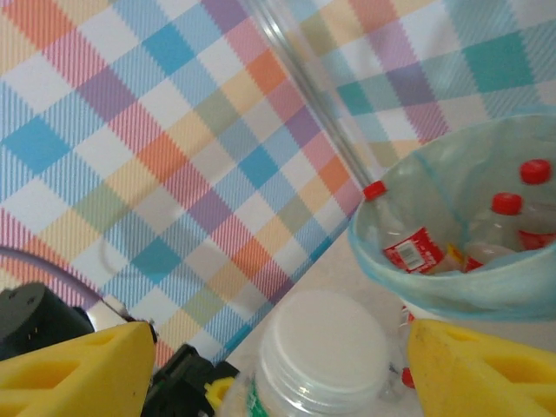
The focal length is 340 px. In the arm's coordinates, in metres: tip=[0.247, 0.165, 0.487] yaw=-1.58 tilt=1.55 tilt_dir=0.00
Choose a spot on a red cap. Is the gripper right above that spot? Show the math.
Red cap: at (535, 171)
Going straight down, the gripper lands at: (317, 381)
Error right in the image ~ 0.219 m
Error up in the image ~ 0.308 m
Image right, in the arm's axes = (cos(yaw), sin(yaw)) = (cos(-1.58), sin(-1.58)) = (-0.009, -1.000)
Image up, in the arm's axes = (-sin(yaw), cos(yaw)) = (1.000, -0.009)
Move = error right * image right + error up * image up = 0.219 * (-0.009, -1.000) + 0.308 * (1.000, -0.009) = (0.306, -0.222) m
New position = tip + move = (0.247, 0.165) + (0.306, -0.222) = (0.553, -0.057) m
Distance to move = sqrt(0.306**2 + (-0.222)**2) = 0.378 m
Lined up (within 0.02 m)? 0.378 >= 0.02, so no
